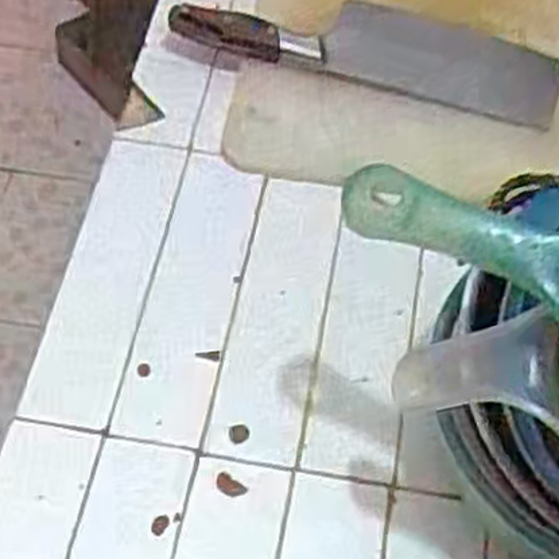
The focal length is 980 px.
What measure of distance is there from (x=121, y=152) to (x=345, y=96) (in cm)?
17.5

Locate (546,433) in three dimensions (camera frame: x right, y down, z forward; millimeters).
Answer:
(125, 72, 453)

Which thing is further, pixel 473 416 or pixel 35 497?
pixel 35 497

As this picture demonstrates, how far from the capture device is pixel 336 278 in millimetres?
692

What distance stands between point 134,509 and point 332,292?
208 millimetres

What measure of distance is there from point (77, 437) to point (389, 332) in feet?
0.71

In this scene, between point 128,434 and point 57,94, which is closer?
point 128,434

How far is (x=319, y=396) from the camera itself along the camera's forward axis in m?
0.63

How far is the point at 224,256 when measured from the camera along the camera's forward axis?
0.71m

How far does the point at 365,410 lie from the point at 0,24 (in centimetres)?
145.5

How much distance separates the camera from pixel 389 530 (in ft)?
1.92

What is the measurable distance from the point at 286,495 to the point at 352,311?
14.6cm

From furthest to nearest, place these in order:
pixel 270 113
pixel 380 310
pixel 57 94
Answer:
pixel 57 94
pixel 270 113
pixel 380 310

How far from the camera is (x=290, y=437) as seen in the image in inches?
24.12

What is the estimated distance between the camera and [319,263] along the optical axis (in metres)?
0.70

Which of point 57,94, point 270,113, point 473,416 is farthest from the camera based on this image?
point 57,94

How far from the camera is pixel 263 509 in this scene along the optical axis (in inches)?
23.09

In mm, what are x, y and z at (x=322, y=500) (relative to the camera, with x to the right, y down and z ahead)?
(26, 135, 591)

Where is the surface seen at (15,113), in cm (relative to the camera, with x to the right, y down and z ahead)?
(-47.7, -29.8, 179.8)

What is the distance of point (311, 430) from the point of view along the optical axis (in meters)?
0.62

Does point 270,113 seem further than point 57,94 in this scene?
No

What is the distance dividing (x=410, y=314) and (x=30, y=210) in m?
1.14

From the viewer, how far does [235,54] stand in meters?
0.78
